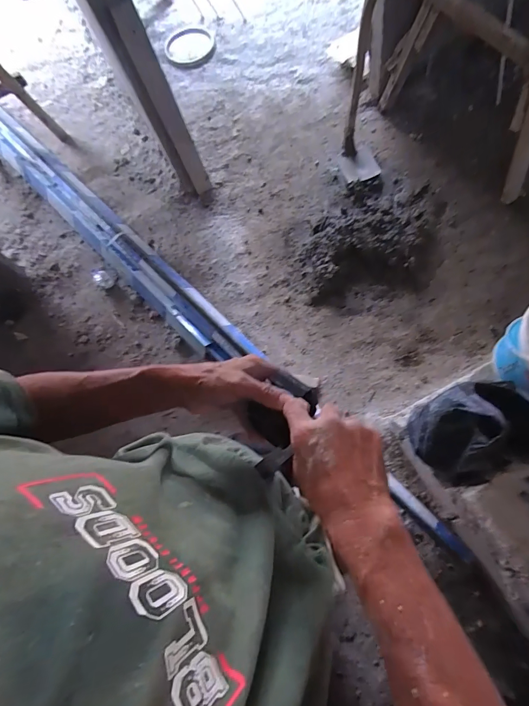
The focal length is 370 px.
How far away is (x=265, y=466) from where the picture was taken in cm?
50.2

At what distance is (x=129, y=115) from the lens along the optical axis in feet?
6.570

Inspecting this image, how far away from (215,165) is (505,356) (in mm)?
1606

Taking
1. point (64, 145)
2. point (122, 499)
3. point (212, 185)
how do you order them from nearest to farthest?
point (122, 499) → point (212, 185) → point (64, 145)

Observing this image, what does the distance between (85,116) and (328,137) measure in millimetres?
1344

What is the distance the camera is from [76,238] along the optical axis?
1.813m

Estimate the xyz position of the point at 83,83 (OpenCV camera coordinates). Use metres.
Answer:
(-0.981, -1.486, 2.122)

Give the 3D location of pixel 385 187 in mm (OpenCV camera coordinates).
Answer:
(594, -805, 1725)

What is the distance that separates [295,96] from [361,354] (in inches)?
64.21

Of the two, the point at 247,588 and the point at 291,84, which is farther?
the point at 291,84

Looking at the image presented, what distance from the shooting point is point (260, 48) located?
7.307 ft

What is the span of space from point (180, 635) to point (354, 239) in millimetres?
1530

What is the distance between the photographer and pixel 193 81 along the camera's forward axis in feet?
7.120

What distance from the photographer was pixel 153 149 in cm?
188.3

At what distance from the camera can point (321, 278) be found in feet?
4.974

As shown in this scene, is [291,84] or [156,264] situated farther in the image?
[291,84]

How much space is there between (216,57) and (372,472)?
2.703 metres

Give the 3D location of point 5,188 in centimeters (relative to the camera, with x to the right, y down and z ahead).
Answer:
(-129.2, -83.2, 198.0)

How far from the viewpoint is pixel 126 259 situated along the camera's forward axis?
1639 mm

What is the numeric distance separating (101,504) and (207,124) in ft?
7.401

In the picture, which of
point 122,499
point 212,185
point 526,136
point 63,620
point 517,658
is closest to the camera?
point 63,620

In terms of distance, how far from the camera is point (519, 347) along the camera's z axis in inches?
36.10
